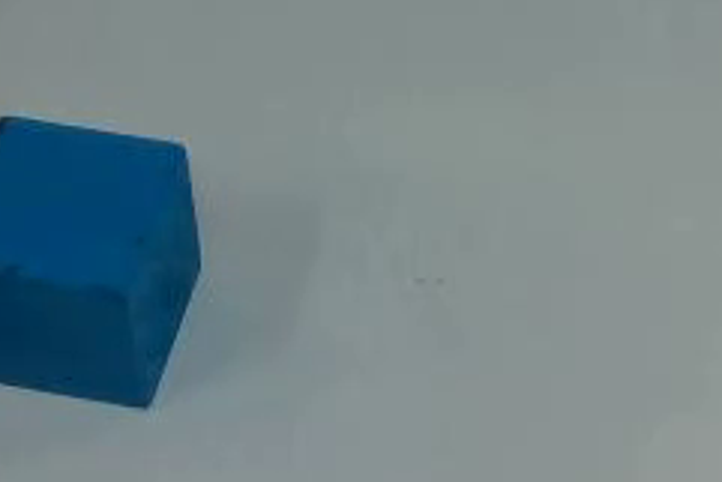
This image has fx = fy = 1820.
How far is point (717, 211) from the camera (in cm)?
50.7
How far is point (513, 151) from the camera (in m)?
0.523
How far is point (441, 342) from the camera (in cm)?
47.9
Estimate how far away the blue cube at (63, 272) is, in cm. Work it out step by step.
True size ≈ 6.8 cm
Endpoints: (43, 389), (89, 127)
Size in the image = √((89 - 43)² + (389 - 127)²) = 266 px
Depth = focal length × true size / size in the image = 1820 × 6.8 / 266 = 46.5 cm
